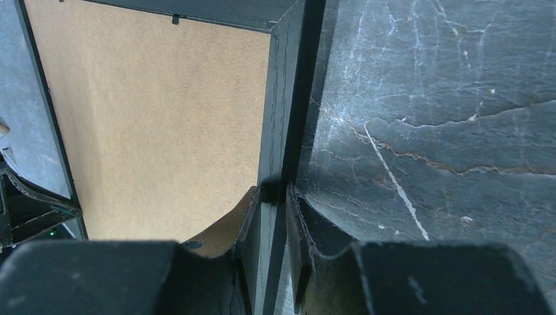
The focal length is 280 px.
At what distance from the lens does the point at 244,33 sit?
0.137 meters

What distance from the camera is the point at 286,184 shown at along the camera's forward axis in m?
0.153

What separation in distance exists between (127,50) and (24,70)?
0.291 m

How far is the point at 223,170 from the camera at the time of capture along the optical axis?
18.1cm

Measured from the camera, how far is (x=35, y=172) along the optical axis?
1.762ft

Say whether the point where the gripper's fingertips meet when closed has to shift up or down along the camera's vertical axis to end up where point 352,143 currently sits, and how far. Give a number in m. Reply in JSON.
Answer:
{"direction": "up", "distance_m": 0.024}

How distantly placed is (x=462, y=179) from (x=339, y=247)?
0.064 m

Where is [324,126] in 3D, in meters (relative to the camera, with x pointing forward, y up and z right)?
(0.132, 0.015, 0.022)

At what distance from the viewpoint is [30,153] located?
51.1 cm

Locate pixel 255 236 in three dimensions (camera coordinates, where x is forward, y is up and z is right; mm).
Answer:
(106, -29, -8)

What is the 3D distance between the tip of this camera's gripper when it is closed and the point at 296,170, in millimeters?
16

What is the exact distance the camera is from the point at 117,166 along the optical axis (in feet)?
0.899

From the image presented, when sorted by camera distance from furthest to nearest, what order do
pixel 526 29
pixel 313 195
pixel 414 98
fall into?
pixel 313 195, pixel 414 98, pixel 526 29

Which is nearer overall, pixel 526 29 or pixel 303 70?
pixel 526 29

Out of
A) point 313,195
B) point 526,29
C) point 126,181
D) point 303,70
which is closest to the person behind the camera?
point 526,29

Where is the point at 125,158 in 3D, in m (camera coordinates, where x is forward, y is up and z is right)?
(0.258, 0.000, -0.138)

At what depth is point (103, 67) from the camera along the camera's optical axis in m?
0.228

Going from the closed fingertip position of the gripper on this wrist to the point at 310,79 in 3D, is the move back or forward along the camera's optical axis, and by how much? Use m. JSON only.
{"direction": "back", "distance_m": 0.021}

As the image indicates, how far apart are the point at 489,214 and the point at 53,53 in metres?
0.373

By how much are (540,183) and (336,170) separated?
2.85 inches

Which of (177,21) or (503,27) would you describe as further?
(177,21)

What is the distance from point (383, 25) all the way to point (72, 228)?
0.541 metres

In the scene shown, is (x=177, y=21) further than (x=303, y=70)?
Yes

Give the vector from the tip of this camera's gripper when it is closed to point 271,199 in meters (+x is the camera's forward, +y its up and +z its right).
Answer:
(0.010, -0.006, -0.001)

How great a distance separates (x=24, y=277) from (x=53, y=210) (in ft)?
1.384

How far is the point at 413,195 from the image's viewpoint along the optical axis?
11.8 cm

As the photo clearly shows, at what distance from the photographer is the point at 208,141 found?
179 mm
